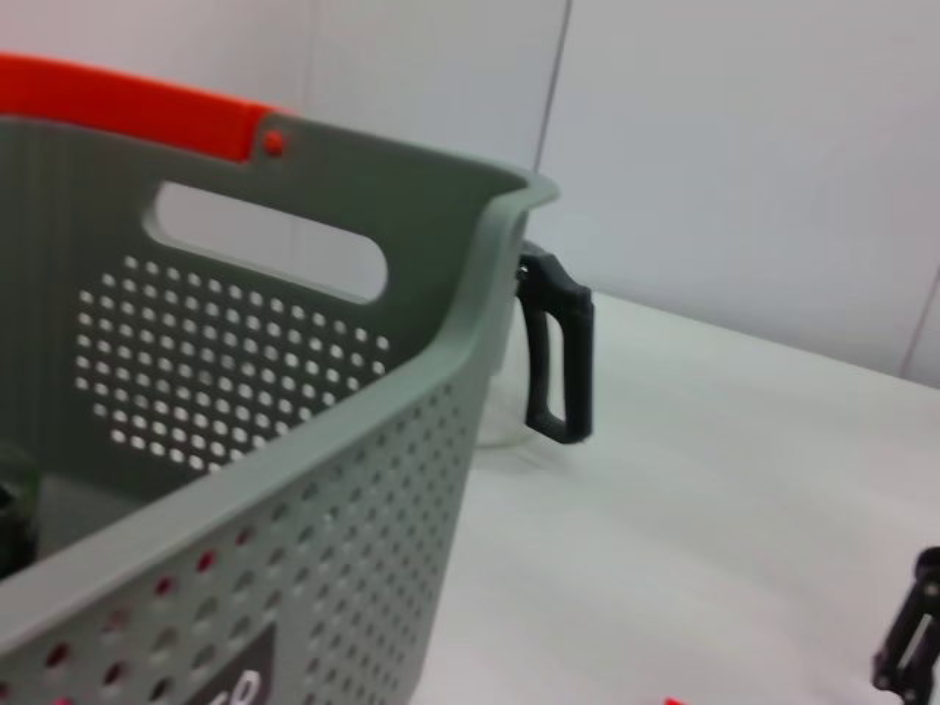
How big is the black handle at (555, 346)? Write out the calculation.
Physical span ≈ 10.3 cm
Opposite edges: (555, 257), (555, 439)
Apparent span = 439 − 257 = 182 px
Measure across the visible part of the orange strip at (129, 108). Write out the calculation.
Physical span ≈ 2.3 cm
Opposite edges: (125, 134), (136, 78)
Apparent span = √((136 − 125)² + (134 − 78)²) = 57 px
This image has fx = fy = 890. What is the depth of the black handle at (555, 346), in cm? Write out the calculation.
Distance = focal length × physical span ÷ apparent span = 890 × 10.3 ÷ 182 = 50.4 cm
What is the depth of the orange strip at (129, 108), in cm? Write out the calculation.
Distance = focal length × physical span ÷ apparent span = 890 × 2.3 ÷ 57 = 35.9 cm
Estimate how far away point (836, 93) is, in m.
0.779
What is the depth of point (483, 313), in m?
0.233
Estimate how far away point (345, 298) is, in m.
0.346
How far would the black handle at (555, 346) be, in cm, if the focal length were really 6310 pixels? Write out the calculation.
Distance = focal length × physical span ÷ apparent span = 6310 × 10.3 ÷ 182 = 357.1 cm
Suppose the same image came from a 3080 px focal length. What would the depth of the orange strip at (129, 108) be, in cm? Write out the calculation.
Distance = focal length × physical span ÷ apparent span = 3080 × 2.3 ÷ 57 = 124.3 cm
